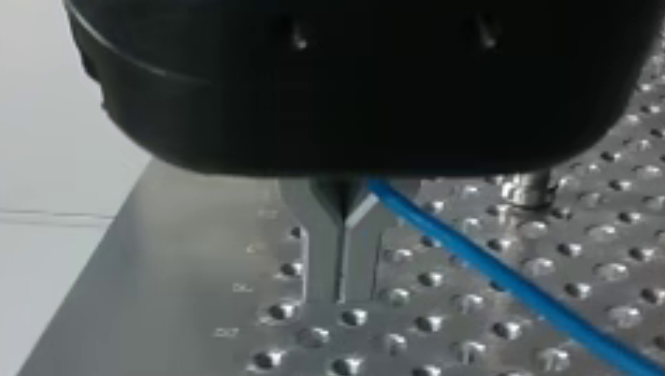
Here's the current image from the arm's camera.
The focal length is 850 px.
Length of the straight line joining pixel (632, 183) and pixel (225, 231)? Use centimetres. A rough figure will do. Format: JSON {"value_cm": 14}
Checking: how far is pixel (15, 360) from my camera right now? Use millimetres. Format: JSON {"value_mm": 1183}
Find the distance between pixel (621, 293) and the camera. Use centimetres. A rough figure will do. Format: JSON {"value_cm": 24}
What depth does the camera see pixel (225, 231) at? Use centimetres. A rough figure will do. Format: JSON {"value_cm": 27}
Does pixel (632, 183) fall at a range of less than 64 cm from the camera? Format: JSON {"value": true}
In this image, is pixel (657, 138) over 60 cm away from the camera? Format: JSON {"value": false}
